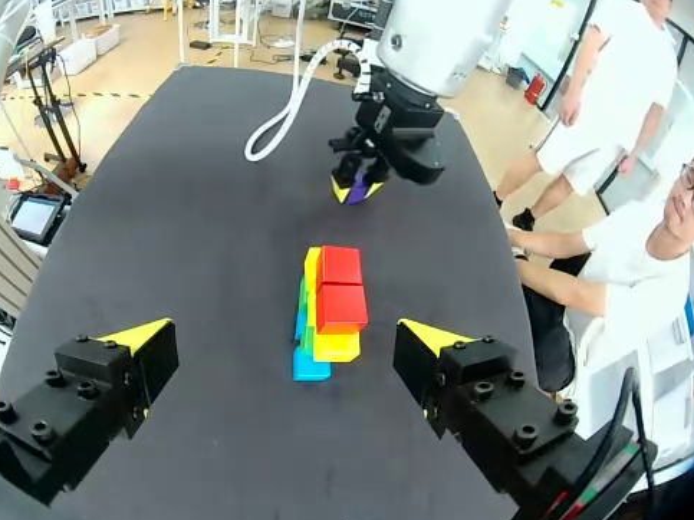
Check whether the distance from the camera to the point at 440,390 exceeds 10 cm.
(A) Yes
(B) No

(B) No

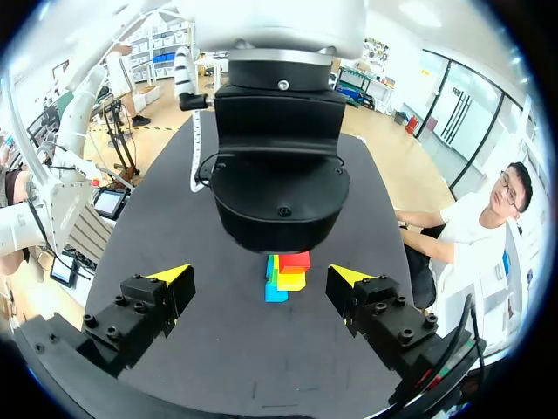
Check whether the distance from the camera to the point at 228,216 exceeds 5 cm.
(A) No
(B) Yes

(B) Yes

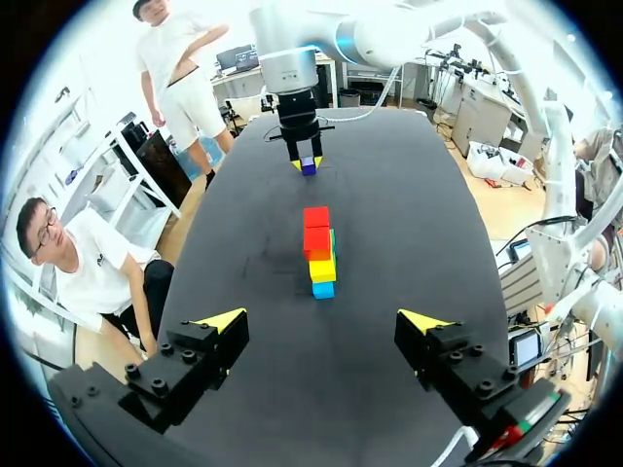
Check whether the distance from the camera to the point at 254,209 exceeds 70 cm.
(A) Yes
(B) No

(B) No

